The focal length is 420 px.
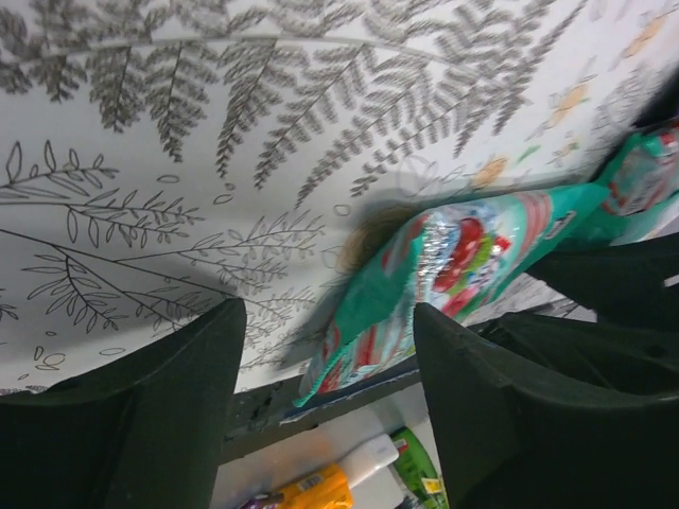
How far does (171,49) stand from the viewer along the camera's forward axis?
0.250 feet

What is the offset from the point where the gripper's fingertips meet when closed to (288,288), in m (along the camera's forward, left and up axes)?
(0.016, 0.016, 0.006)

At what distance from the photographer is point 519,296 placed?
16.61 inches

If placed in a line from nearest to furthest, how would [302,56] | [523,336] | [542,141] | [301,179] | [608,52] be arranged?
1. [302,56]
2. [301,179]
3. [608,52]
4. [542,141]
5. [523,336]

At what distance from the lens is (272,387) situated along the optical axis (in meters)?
0.25

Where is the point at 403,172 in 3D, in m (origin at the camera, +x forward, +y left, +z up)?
(0.146, -0.025, 0.030)

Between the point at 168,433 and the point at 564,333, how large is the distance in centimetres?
23.9

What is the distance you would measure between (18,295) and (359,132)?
0.10m

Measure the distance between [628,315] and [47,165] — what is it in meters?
0.33

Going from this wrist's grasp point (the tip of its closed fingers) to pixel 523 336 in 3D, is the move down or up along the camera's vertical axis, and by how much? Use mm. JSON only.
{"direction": "down", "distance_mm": 32}

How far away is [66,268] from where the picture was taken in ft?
0.33

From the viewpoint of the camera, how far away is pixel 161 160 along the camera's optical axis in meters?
0.09

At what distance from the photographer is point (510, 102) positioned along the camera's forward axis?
14.8cm

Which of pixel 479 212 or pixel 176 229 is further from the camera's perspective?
pixel 479 212

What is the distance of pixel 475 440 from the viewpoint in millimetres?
84

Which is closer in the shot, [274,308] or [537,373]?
[537,373]

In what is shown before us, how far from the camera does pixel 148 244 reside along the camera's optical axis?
0.11m

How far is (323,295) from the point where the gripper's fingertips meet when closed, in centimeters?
3.7

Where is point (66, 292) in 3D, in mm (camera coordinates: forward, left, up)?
(107, 69, -9)

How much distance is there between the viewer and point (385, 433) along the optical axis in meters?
0.72

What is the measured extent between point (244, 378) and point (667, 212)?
0.31 m

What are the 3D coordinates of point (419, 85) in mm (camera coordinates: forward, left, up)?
(117, -25, 49)

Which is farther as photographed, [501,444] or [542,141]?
[542,141]

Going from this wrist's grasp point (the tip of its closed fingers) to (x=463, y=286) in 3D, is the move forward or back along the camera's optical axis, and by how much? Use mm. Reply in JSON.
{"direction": "forward", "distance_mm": 33}

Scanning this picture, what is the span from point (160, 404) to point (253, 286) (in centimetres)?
7.7

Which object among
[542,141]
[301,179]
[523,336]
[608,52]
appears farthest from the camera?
[523,336]

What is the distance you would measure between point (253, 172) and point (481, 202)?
0.10m
